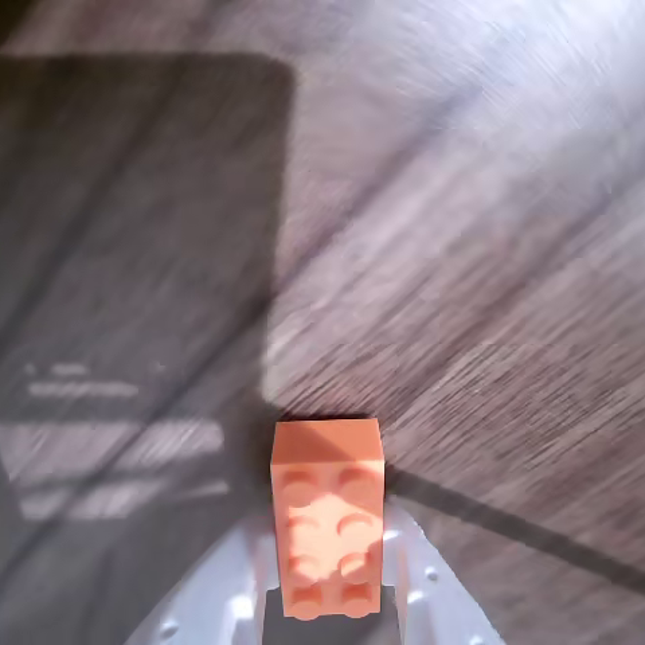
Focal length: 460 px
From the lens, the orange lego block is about 3.2 inches away.
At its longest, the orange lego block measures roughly 1.5 inches.
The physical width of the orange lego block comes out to 0.8 inches.
